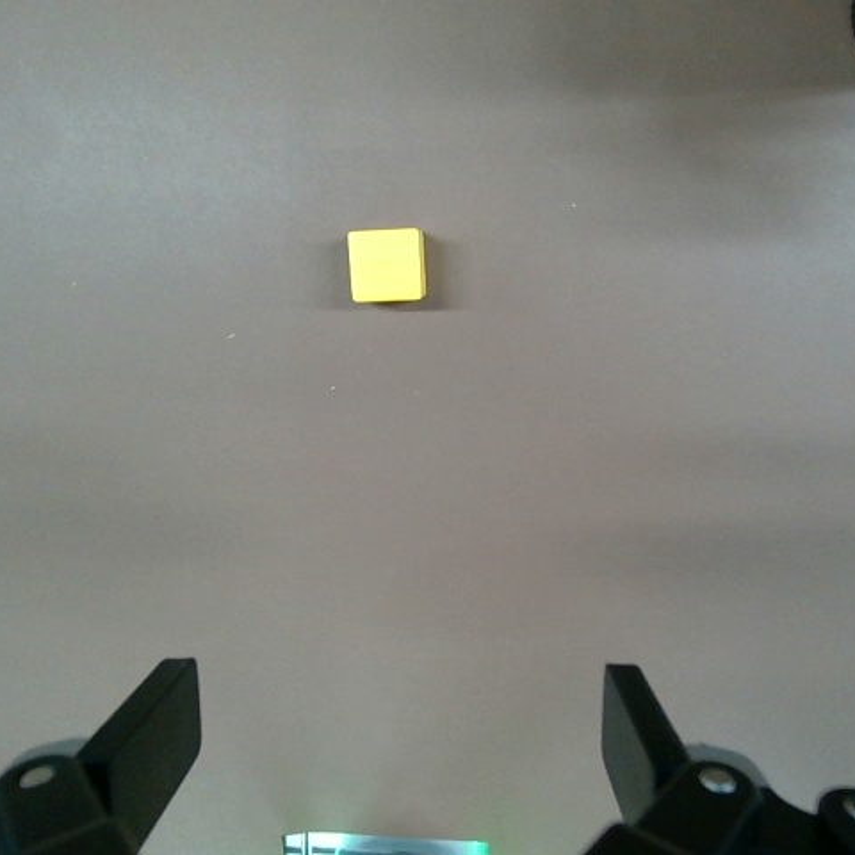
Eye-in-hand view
Ignoring sideways offset, the yellow block at (387,257) is ahead of the fingertips along the gripper's axis by 33.5cm.
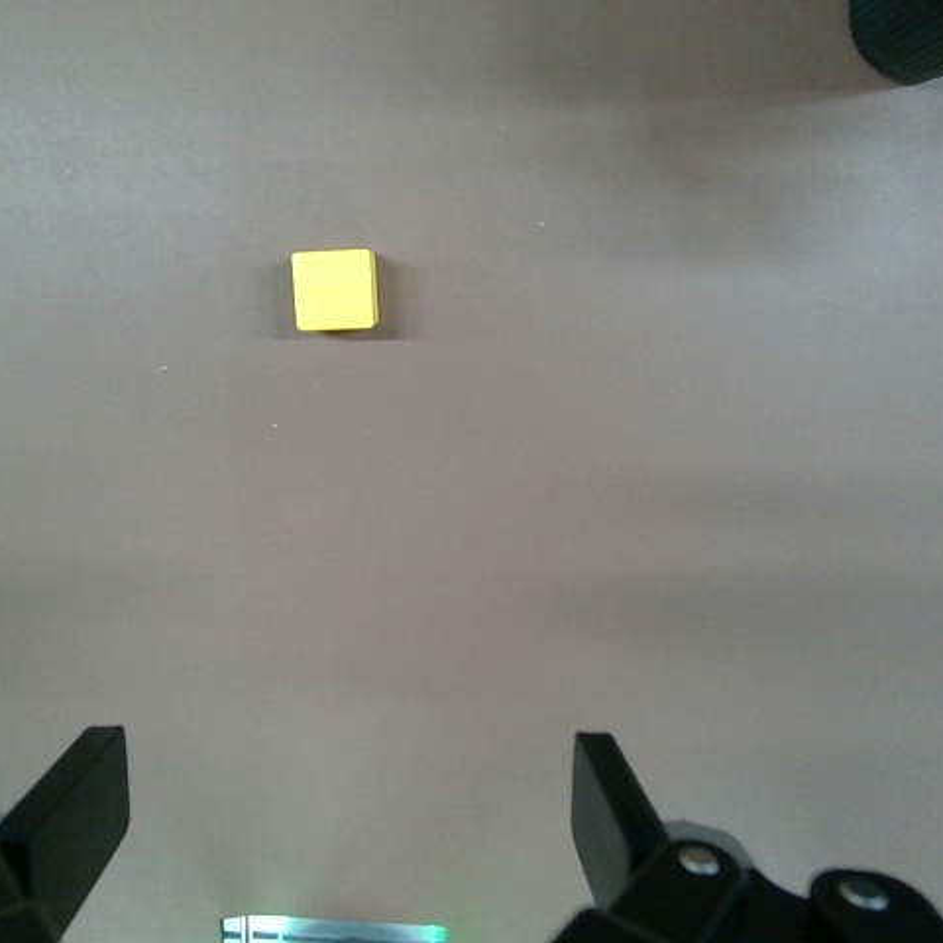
Ignoring sideways offset, the yellow block at (334,283) is ahead of the fingertips along the gripper's axis by 33.4cm.
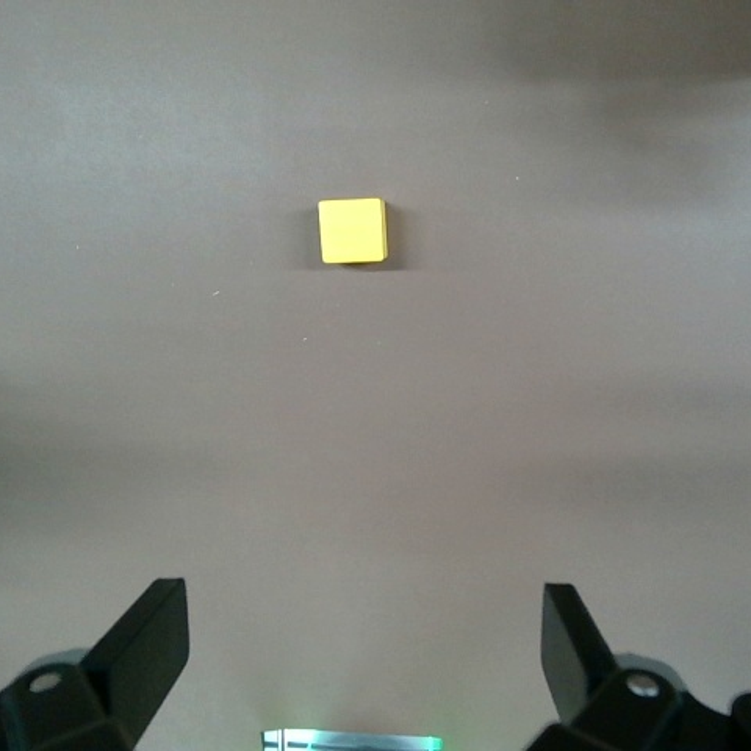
Ignoring sideways offset, the yellow block at (352,222) is ahead of the fingertips along the gripper's axis by 33.4cm.
